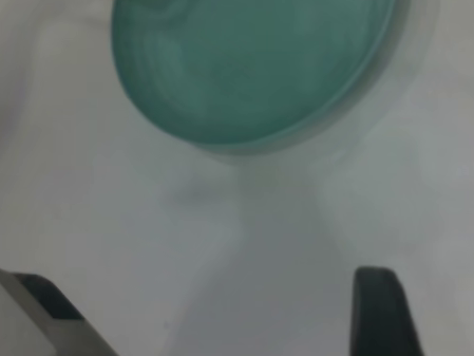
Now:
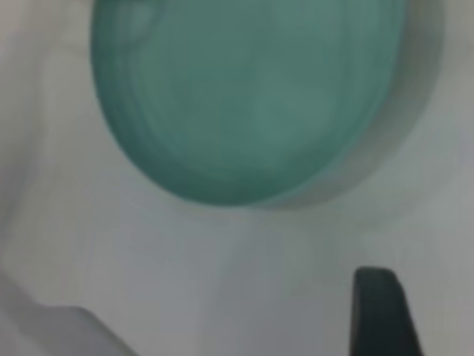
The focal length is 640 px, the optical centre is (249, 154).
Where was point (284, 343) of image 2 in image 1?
[267, 347]
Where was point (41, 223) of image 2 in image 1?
[12, 185]
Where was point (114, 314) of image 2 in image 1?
[81, 291]
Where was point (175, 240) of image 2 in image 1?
[164, 225]
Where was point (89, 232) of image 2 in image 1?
[66, 203]
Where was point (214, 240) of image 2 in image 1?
[208, 232]
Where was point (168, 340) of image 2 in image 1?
[138, 327]
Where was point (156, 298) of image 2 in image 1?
[132, 282]
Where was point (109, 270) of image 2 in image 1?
[82, 246]
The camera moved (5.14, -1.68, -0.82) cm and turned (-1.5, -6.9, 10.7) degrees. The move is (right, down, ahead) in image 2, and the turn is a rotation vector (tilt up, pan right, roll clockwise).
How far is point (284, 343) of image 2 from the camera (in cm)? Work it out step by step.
In image 1: (267, 347)
Lens distortion: small
Corrected for the turn = (267, 347) rotated by (1.5, 6.9, -10.7) degrees = (378, 318)
Shift in x = 378 - 284 = 94 px
Pixels from centre = 378 - 249 = 129 px
Depth = (focal length * move right - pixels from centre * move ahead) / shift = (640 * 5.14 - 129 * (-0.82)) / 94 = (3289.6 - (-105.78)) / 94 = 3395.38 / 94 = 36.1 cm
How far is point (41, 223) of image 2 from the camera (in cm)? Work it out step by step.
In image 1: (12, 185)
Lens distortion: small
Corrected for the turn = (12, 185) rotated by (1.5, 6.9, -10.7) degrees = (104, 202)
Shift in x = 104 - 41 = 63 px
Pixels from centre = 104 - 249 = -145 px
Depth = (focal length * move right - pixels from centre * move ahead) / shift = (640 * 5.14 - (-145) * (-0.82)) / 63 = (3289.6 - 118.9) / 63 = 3170.7 / 63 = 50.3 cm
